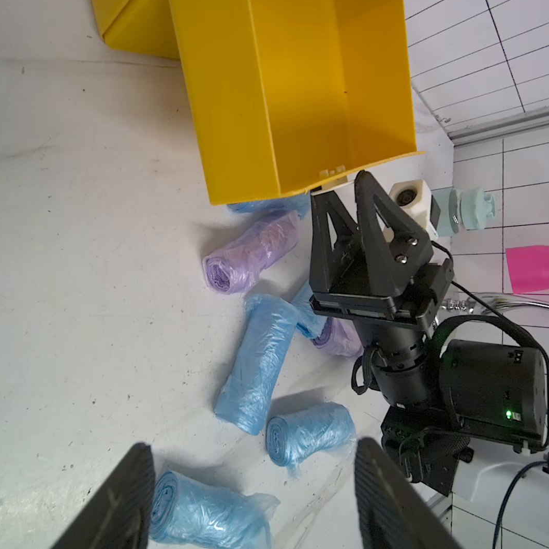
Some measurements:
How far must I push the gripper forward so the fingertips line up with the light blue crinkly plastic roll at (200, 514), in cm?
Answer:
about 8.2 cm
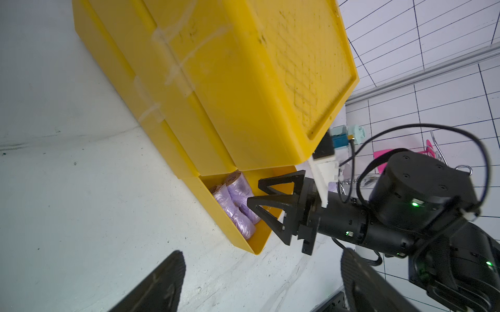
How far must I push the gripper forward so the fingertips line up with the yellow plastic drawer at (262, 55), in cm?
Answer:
about 4.8 cm
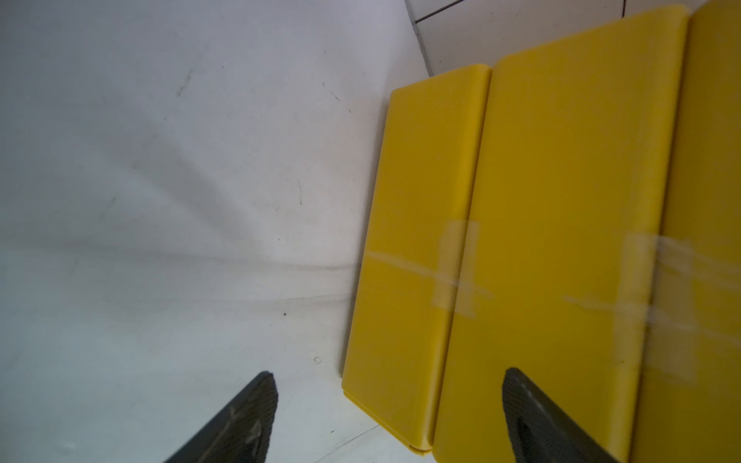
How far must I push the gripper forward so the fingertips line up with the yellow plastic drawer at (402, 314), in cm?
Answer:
about 5.5 cm
